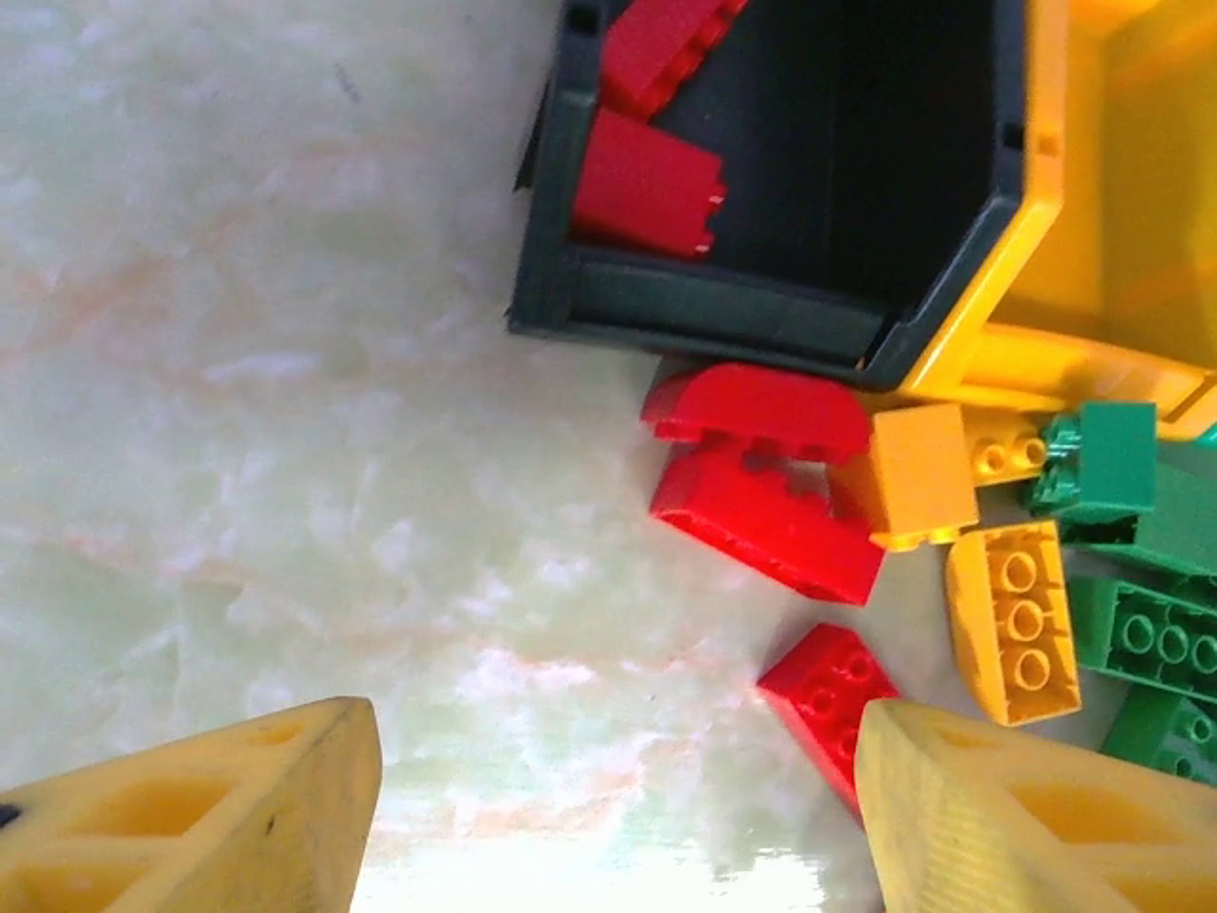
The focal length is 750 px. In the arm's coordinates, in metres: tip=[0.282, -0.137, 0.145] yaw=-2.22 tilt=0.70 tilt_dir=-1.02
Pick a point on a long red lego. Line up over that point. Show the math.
Long red lego: at (818, 689)
Where the gripper would land: (488, 613)
Gap right in the picture ≈ 0.096 m
Gap up in the picture ≈ -0.022 m
Picture right, in the arm's axes = (cos(yaw), sin(yaw)) = (cos(-2.22), sin(-2.22)) = (-0.605, -0.797)
Picture up, in the arm's axes = (-sin(yaw), cos(yaw)) = (0.797, -0.605)
Move = gap right * picture right + gap up * picture up = 0.096 * (-0.605, -0.797) + (-0.022) * (0.797, -0.605) = (-0.076, -0.063) m
Goal = tip + move = (0.282, -0.137) + (-0.076, -0.063) = (0.206, -0.200) m
Distance to move = sqrt((-0.076)^2 + (-0.063)^2) = 0.099 m
Lined up already (within 0.02 m)? 0.099 >= 0.02, so no
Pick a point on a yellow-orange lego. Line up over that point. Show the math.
Yellow-orange lego: at (1012, 628)
Where the gripper would land: (488, 613)
Gap right in the picture ≈ 0.168 m
Gap up in the picture ≈ -0.005 m
Picture right, in the arm's axes = (cos(yaw), sin(yaw)) = (cos(-2.22), sin(-2.22)) = (-0.605, -0.797)
Picture up, in the arm's axes = (-sin(yaw), cos(yaw)) = (0.797, -0.605)
Move = gap right * picture right + gap up * picture up = 0.168 * (-0.605, -0.797) + (-0.005) * (0.797, -0.605) = (-0.106, -0.131) m
Goal = tip + move = (0.282, -0.137) + (-0.106, -0.131) = (0.176, -0.268) m
Distance to move = sqrt((-0.106)^2 + (-0.131)^2) = 0.169 m
Lined up already (within 0.02 m)? 0.169 >= 0.02, so no
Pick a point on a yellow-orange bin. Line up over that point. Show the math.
Yellow-orange bin: at (1092, 303)
Where the gripper would land: (488, 613)
Gap right in the picture ≈ 0.229 m
Gap up in the picture ≈ 0.116 m
Picture right, in the arm's axes = (cos(yaw), sin(yaw)) = (cos(-2.22), sin(-2.22)) = (-0.605, -0.797)
Picture up, in the arm's axes = (-sin(yaw), cos(yaw)) = (0.797, -0.605)
Move = gap right * picture right + gap up * picture up = 0.229 * (-0.605, -0.797) + 0.116 * (0.797, -0.605) = (-0.046, -0.253) m
Goal = tip + move = (0.282, -0.137) + (-0.046, -0.253) = (0.236, -0.390) m
Distance to move = sqrt((-0.046)^2 + (-0.253)^2) = 0.257 m
Lined up already (within 0.02 m)? 0.257 >= 0.02, so no
